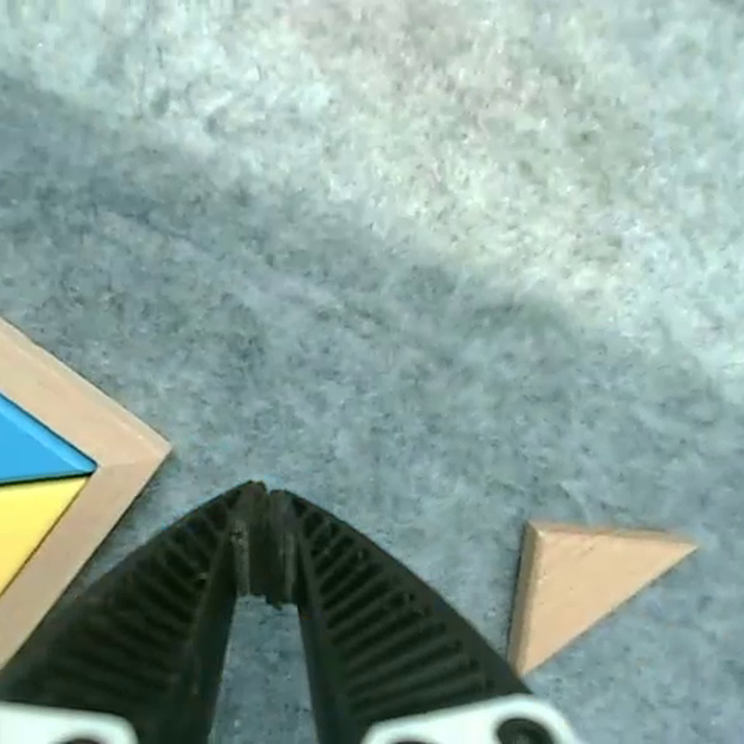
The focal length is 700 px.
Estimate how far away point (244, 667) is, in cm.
15.8
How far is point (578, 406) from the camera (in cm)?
14.9
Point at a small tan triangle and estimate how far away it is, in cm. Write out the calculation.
Location: (578, 572)
Opposite edges: (542, 522), (609, 613)
Size in pixels = √((609 − 542)² + (613 − 522)²) = 113 px
Actual size ≈ 2.3 cm
Distance from the camera = focal length × actual size ÷ size in pixels = 700 × 2.3 ÷ 113 = 14.2 cm
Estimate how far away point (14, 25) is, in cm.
13.7
